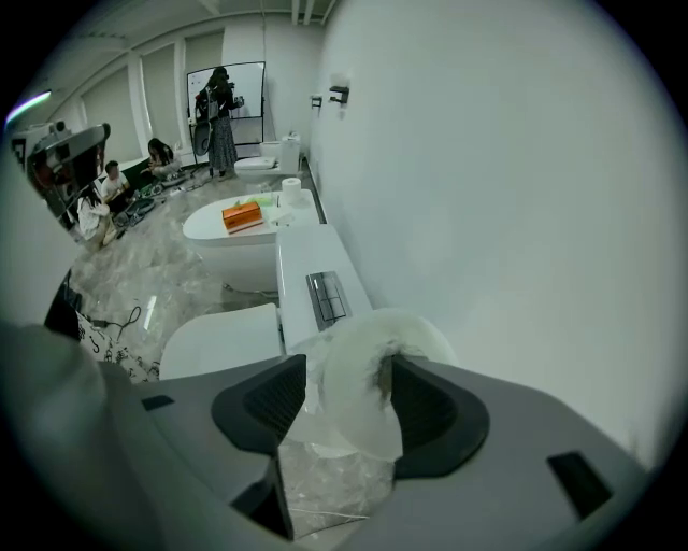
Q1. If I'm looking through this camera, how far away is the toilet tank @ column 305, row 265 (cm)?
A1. 24.9 centimeters or so.

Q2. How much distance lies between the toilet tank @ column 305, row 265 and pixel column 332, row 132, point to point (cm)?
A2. Around 134.3 centimeters, point to point.

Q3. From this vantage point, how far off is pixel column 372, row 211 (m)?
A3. 0.625 meters from the camera.

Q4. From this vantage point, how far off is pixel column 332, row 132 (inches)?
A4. It's about 40.5 inches away.

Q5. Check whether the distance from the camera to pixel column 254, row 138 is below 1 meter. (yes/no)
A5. no

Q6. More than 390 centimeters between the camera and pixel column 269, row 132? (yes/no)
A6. no

